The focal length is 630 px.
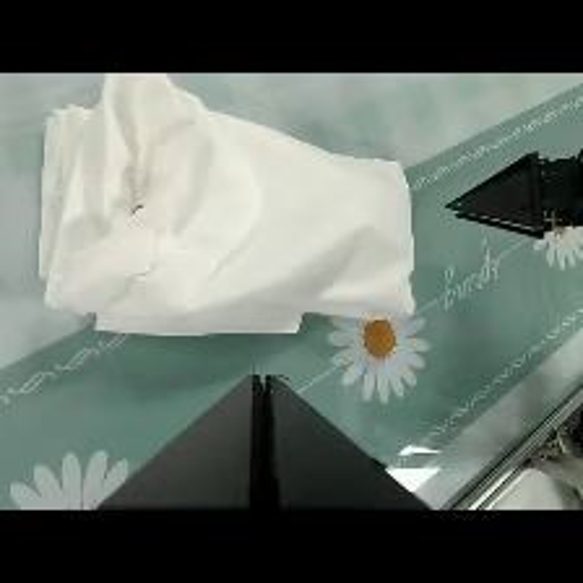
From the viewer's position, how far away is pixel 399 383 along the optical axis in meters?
0.593

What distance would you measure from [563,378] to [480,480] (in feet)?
0.578

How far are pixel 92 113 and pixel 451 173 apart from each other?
37.6 centimetres

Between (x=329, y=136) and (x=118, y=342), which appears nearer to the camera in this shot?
(x=118, y=342)

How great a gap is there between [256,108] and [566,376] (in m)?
0.468

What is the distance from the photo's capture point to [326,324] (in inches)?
21.92

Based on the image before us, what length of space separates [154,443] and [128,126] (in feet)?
0.774

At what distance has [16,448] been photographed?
42.0 cm

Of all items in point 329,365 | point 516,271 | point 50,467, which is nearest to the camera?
point 50,467

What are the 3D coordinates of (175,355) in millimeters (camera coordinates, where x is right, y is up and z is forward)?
(-74, -42, 483)

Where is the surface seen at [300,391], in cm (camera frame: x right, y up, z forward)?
(2.5, -7.7, 53.6)

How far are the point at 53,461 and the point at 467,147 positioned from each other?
517 millimetres

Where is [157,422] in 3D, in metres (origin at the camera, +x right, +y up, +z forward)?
(-0.086, -0.092, 0.471)

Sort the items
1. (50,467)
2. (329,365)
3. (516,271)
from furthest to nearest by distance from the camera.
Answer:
(516,271) > (329,365) > (50,467)

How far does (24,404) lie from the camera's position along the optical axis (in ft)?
1.396

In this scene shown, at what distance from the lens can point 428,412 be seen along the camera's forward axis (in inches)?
23.89

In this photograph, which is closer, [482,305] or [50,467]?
[50,467]

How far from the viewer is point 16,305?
429 millimetres

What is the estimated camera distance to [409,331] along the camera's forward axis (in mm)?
606

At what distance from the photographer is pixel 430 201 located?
639mm

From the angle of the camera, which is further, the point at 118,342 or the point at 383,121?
the point at 383,121

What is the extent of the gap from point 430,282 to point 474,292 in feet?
0.207

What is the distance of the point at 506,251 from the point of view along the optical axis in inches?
27.17
